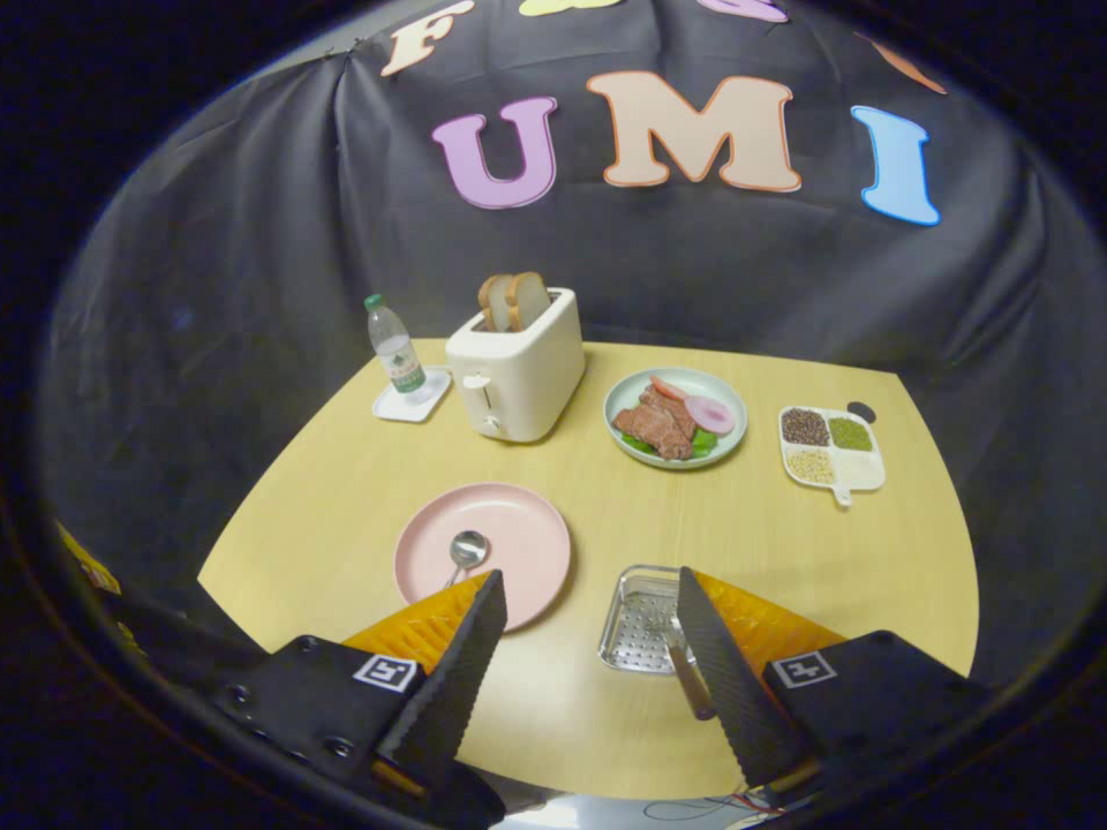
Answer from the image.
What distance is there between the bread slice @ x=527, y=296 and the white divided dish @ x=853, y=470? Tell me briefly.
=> Somewhere around 52.0cm.
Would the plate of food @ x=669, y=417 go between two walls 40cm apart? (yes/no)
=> yes
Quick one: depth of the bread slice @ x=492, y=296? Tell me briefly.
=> Approximately 46.8cm.
